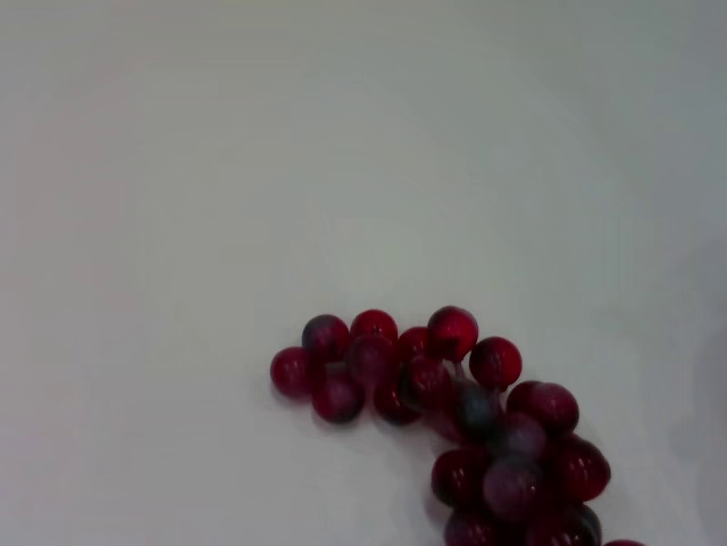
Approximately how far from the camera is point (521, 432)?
0.739ft

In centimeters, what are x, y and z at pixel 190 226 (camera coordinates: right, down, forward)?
(-7.6, -2.3, 31.8)

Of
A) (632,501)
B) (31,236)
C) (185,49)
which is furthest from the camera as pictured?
(185,49)

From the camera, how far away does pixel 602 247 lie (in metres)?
0.313

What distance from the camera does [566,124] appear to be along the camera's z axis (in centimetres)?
36.8

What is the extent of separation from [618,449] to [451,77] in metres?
0.226

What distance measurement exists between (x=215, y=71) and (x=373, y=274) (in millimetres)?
168

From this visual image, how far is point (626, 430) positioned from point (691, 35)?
0.897 feet

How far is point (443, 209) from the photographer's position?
326mm

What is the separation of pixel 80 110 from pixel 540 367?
26.6 cm

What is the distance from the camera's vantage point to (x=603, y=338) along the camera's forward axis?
0.930 feet

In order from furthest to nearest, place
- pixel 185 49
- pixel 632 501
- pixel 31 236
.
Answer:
pixel 185 49, pixel 31 236, pixel 632 501

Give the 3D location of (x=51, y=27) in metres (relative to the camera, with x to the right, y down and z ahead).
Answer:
(-0.175, -0.143, 0.403)

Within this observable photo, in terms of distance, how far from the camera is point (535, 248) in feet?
1.023

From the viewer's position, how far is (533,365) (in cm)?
27.5

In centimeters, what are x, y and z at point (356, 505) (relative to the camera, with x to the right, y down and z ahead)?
(0.0, 8.0, 24.4)

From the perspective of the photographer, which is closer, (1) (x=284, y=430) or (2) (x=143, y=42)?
(1) (x=284, y=430)

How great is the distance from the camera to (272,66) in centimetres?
39.5

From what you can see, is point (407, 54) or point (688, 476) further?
point (407, 54)

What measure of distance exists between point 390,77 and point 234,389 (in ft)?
0.684

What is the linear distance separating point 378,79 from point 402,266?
5.39 inches

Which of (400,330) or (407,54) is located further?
(407,54)

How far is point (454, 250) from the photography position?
1.021ft
